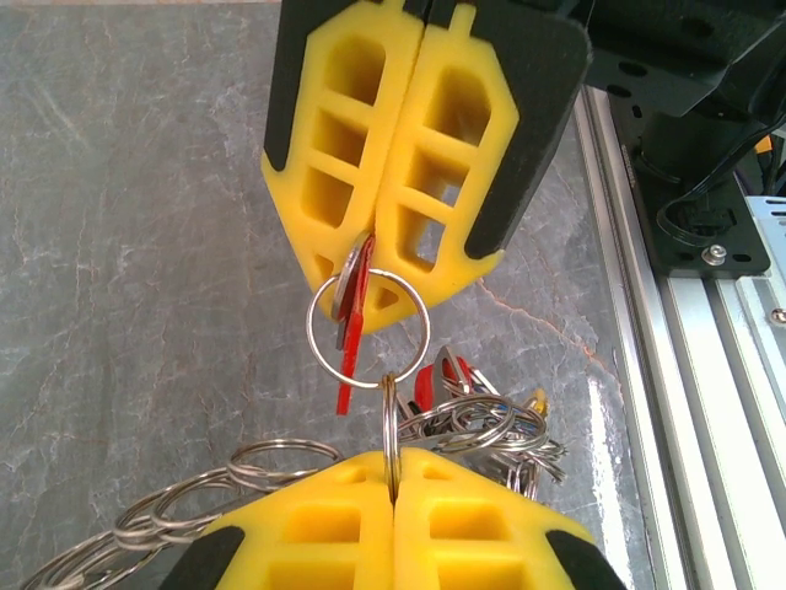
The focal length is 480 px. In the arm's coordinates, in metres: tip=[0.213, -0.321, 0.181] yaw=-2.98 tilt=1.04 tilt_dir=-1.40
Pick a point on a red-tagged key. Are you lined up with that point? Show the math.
Red-tagged key: at (353, 332)
Spot straight below the gripper: (407, 559)
Offset right in the image ≈ -0.007 m
Offset up in the image ≈ 0.023 m
Image right, in the arm's axes = (cos(yaw), sin(yaw)) = (cos(-2.98), sin(-2.98)) = (-0.987, -0.161)
Image up, in the arm's axes = (-sin(yaw), cos(yaw)) = (0.161, -0.987)
Move = offset right × image right + offset up × image up = -0.007 × (-0.987, -0.161) + 0.023 × (0.161, -0.987) = (0.011, -0.022) m
Goal = tip + move = (0.213, -0.321) + (0.011, -0.022) = (0.224, -0.343) m
Distance to move = √(0.011² + (-0.022)²) = 0.025 m
Lined up (within 0.02 m)? 0.025 ≥ 0.02, so no
